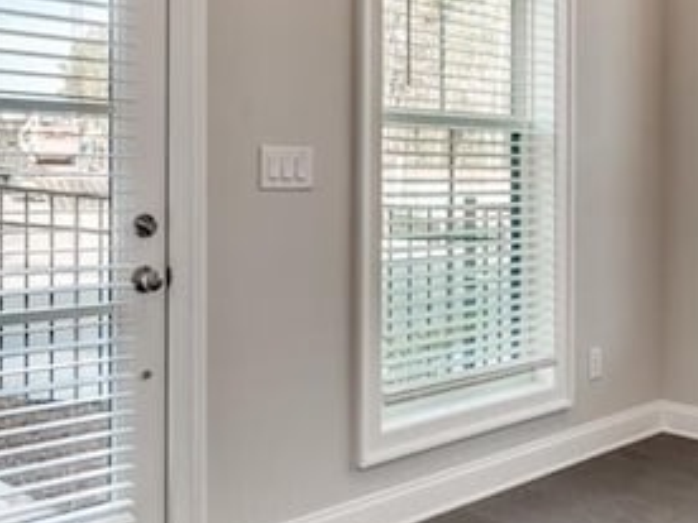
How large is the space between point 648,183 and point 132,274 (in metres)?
2.37

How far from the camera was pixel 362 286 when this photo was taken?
2.89 meters

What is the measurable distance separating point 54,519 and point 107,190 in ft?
2.63

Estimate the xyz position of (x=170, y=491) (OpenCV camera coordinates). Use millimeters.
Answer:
(-448, 595, 2565)

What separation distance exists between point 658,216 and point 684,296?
0.38 m

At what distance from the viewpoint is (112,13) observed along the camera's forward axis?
2.38 metres

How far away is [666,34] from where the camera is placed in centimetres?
385

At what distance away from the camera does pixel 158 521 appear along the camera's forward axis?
8.40 feet

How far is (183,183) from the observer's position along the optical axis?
98.7 inches

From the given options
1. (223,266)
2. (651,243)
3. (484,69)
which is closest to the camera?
(223,266)

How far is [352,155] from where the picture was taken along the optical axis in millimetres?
2853

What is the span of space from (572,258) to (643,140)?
2.34 ft

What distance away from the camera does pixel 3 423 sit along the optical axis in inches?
90.8

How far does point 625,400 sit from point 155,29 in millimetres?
2526

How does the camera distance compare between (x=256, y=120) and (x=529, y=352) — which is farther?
(x=529, y=352)

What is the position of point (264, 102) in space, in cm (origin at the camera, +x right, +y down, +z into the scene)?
(-23, -46, 266)

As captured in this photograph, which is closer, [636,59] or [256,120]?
[256,120]

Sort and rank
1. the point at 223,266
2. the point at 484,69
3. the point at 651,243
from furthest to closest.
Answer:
the point at 651,243
the point at 484,69
the point at 223,266

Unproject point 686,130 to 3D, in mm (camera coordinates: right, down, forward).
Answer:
(1482, -576, 3811)

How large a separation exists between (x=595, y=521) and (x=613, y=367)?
94 centimetres

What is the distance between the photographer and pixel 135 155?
2.43 m

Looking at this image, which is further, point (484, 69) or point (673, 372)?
point (673, 372)

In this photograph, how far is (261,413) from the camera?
8.95 feet
